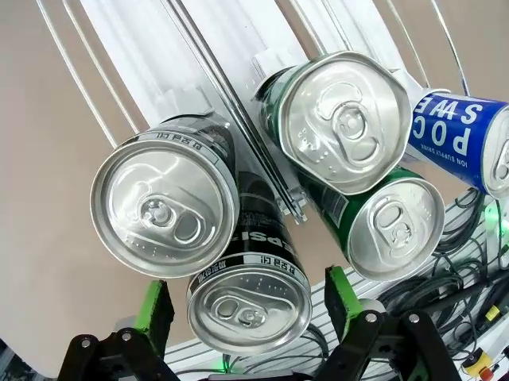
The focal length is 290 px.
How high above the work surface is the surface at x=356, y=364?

Its height is 7.1 in.

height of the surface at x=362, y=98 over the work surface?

It's 5.3 in up.

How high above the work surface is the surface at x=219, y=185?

Its height is 5.5 in.

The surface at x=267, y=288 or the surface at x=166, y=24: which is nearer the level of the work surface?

It's the surface at x=166, y=24.

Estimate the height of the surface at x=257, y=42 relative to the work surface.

It's 0.0 in up.

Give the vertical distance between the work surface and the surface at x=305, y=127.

It's 5.3 in up.

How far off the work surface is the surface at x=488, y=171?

It's 5.2 in up.

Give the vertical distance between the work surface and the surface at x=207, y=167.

Its height is 5.6 in.

